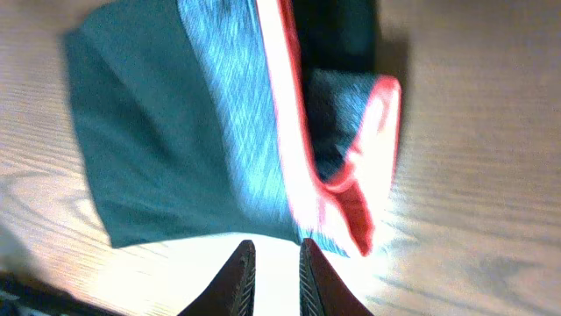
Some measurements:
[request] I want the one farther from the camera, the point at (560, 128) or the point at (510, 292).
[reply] point at (510, 292)
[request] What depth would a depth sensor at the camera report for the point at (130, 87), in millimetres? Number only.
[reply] 232
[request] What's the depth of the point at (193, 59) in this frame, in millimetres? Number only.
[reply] 214
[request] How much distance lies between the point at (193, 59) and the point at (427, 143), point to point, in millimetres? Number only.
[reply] 180
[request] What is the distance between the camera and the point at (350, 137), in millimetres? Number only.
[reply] 187
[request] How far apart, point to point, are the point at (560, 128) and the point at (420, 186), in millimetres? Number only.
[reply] 85
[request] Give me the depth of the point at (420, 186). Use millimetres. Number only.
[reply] 207
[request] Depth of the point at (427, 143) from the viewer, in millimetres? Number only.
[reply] 196
